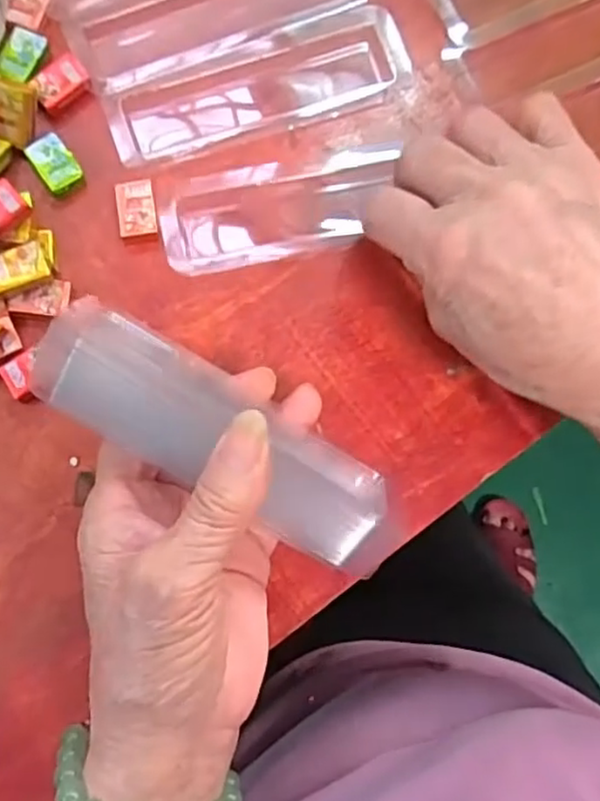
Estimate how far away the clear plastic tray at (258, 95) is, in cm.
31.2
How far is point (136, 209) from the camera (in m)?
0.298
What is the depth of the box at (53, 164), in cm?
30.4
